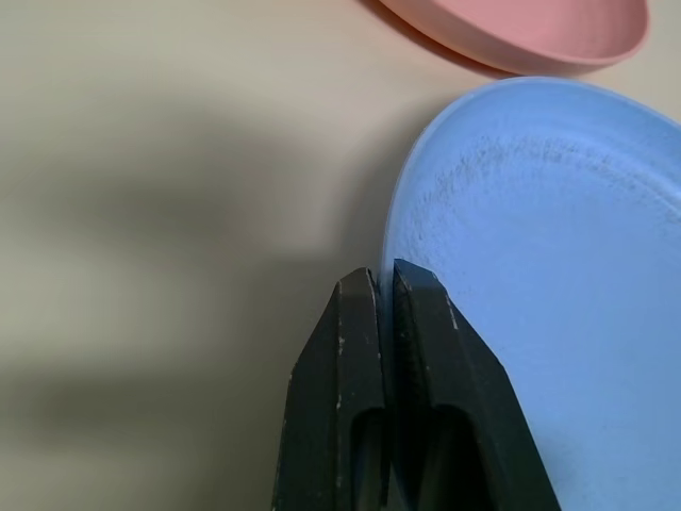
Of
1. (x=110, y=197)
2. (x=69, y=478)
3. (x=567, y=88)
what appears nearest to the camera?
(x=69, y=478)

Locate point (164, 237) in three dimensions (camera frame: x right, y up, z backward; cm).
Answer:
(-4.5, 0.4, -11.0)

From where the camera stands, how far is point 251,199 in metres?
0.122

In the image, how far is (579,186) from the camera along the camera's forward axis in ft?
0.522

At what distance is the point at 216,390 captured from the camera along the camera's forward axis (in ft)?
0.315

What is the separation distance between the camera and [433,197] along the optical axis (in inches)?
5.05

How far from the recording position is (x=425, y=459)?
2.51 inches

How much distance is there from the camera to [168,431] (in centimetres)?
9.0

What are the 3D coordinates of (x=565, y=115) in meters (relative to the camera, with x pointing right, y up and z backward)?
(0.087, 0.053, -0.158)

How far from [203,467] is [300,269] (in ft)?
0.175

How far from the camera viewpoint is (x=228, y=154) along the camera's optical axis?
0.127 meters

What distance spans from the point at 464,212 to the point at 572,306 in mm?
46

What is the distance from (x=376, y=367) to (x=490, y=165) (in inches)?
4.05

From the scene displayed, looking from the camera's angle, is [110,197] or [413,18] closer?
[110,197]

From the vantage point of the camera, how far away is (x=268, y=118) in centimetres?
13.8

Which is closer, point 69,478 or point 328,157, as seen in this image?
point 69,478

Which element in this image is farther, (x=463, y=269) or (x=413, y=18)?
(x=413, y=18)

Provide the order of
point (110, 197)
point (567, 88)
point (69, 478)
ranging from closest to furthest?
point (69, 478), point (110, 197), point (567, 88)

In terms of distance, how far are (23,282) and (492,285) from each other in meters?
0.122

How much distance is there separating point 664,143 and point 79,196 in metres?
0.209

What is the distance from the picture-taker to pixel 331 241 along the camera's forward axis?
12.3cm

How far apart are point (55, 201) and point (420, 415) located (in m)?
0.100

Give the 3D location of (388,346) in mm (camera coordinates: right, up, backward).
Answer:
(10, -18, -80)
